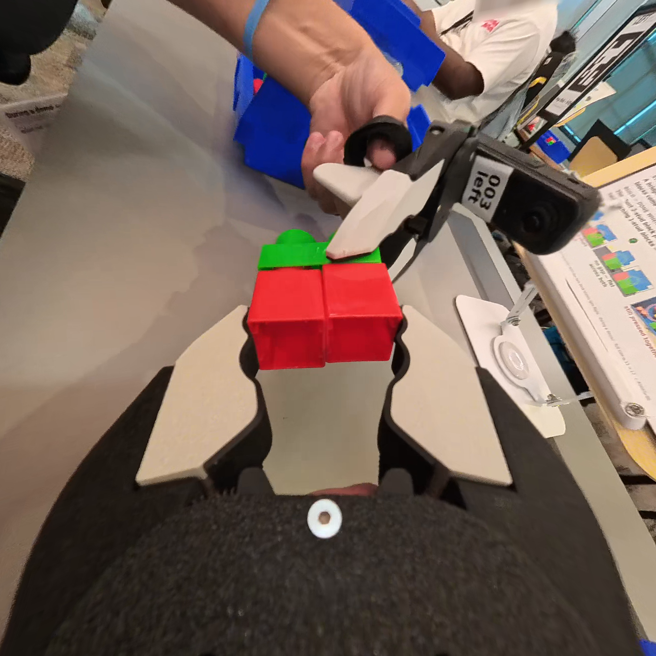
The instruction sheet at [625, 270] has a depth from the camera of 11 in.
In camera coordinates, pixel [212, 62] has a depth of 16 in.
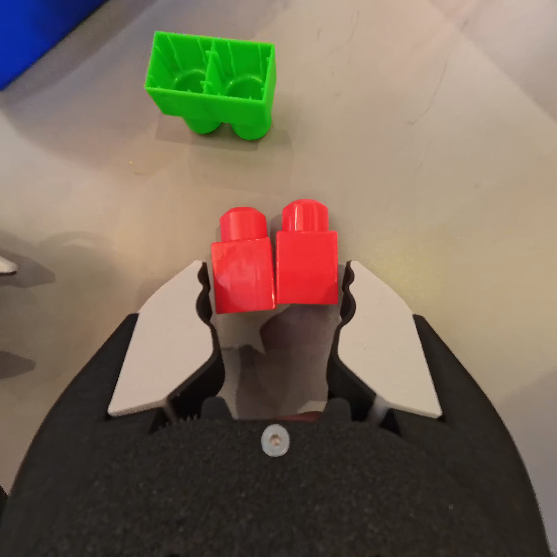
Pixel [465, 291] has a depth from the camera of 6 in.
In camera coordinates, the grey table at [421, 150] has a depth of 6 in.
